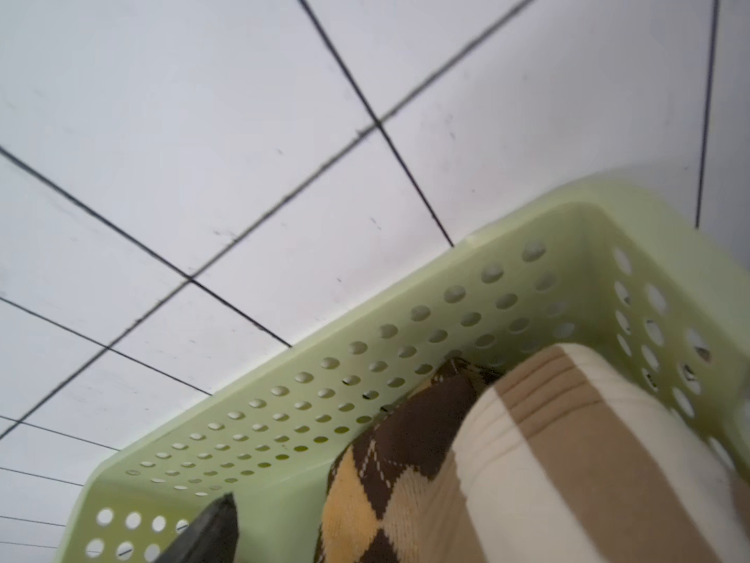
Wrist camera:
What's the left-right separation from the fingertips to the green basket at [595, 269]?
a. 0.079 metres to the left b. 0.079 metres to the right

b.

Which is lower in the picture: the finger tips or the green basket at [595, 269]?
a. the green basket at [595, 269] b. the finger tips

b.

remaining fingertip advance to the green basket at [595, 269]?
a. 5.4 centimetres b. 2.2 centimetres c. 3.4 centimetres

a.

